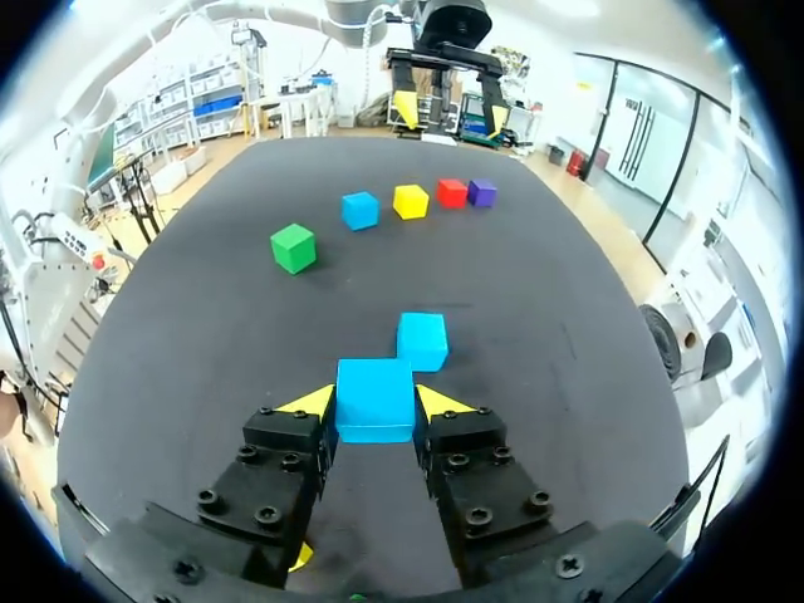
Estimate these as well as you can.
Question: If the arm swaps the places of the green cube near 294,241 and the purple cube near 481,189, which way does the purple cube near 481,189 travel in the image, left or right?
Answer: left

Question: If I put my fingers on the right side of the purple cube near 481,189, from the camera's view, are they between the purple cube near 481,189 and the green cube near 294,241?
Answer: no

